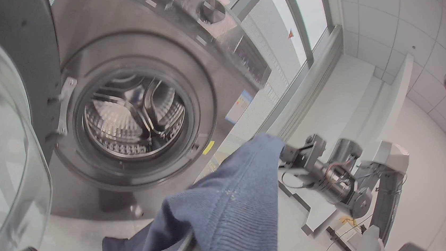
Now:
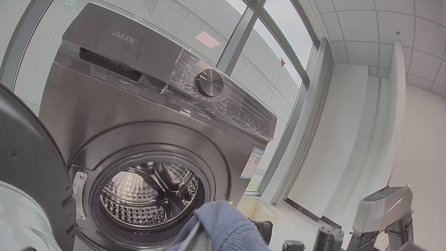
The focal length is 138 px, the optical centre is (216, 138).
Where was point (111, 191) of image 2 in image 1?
[97, 124]
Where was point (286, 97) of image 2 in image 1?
[286, 70]
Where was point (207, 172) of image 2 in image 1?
[194, 101]
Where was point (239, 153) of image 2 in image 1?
[228, 91]
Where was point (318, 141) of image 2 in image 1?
[307, 122]
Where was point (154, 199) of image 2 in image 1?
[138, 138]
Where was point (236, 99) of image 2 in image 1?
[235, 34]
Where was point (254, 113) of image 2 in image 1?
[250, 54]
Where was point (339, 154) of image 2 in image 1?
[324, 139]
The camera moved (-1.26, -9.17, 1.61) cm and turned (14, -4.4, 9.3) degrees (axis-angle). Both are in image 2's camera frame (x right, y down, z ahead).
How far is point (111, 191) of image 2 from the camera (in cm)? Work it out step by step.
In image 1: (97, 124)
Lens distortion: too large to triangulate
Estimated depth: about 46.2 cm
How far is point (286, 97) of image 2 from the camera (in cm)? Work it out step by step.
In image 1: (286, 70)
Lens distortion: too large to triangulate
Estimated depth: about 178.6 cm
